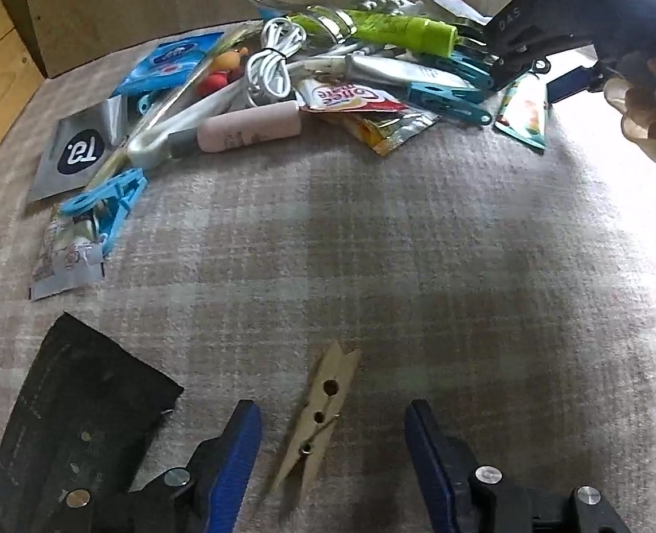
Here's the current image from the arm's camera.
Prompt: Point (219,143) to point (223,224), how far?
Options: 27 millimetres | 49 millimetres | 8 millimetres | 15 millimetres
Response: 49 millimetres

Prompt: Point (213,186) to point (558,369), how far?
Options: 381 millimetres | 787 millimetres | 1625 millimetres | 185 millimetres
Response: 185 millimetres

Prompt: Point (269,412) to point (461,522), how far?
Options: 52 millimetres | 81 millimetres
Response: 81 millimetres

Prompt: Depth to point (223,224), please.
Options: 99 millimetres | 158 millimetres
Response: 158 millimetres

